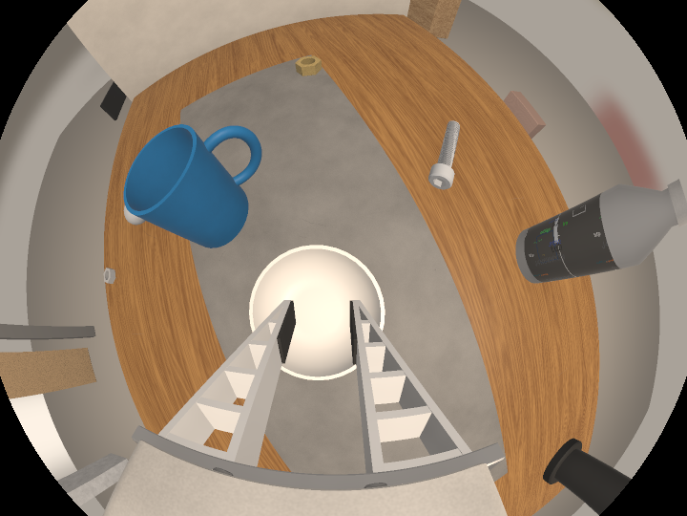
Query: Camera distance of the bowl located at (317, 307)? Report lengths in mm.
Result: 185 mm
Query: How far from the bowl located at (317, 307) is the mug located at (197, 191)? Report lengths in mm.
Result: 128 mm
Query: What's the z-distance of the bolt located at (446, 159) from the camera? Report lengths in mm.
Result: 196 mm
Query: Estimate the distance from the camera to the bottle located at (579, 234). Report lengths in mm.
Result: 110 mm
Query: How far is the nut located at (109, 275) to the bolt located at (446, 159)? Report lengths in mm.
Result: 427 mm
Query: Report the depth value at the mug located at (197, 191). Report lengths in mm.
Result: 124 mm
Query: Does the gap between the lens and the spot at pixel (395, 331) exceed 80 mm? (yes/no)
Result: yes
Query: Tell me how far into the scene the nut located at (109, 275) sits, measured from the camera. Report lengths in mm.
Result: 180 mm
